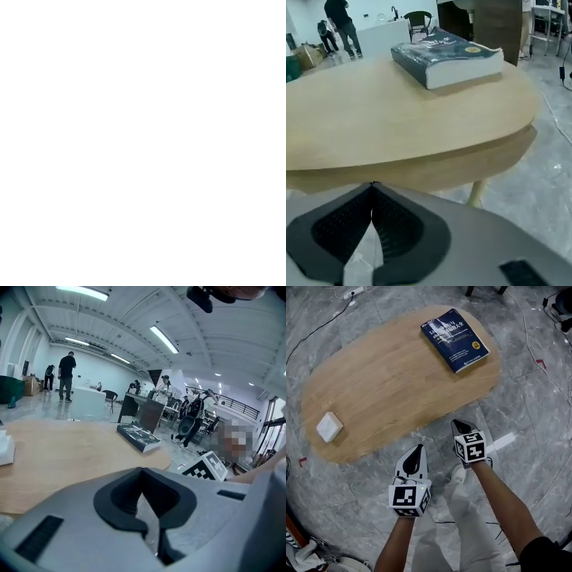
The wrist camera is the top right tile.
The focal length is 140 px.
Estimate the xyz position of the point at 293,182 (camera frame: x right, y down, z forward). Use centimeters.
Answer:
(-16.9, 6.5, 12.3)

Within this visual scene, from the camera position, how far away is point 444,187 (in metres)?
0.183

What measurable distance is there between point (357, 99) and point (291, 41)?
4744mm

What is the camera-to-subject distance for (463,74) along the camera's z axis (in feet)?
0.756

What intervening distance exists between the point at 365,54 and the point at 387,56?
1643 mm

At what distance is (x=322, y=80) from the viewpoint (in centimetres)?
30.4

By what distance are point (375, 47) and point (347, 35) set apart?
1.349 meters

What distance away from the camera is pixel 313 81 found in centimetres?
30.6

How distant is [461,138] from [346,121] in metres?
0.159

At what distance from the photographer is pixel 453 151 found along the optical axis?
14.9 centimetres

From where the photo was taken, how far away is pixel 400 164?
5.52 inches

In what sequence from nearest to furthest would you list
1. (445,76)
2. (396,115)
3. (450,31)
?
(396,115), (445,76), (450,31)

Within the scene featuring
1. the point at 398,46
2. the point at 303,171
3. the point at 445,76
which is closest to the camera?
the point at 303,171

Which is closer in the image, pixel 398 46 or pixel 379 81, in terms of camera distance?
pixel 379 81

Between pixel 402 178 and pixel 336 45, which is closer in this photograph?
pixel 402 178

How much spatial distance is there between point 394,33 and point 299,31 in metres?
3.902

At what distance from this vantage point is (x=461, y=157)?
0.156 meters

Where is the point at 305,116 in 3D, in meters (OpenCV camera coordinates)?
(-0.229, -0.042, 0.182)

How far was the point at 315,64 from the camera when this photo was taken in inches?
89.76

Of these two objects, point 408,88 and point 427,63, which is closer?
point 427,63

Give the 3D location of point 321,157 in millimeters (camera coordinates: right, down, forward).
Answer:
(-124, 23, 130)

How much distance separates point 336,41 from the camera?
3.103 metres

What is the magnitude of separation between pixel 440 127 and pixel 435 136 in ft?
0.053
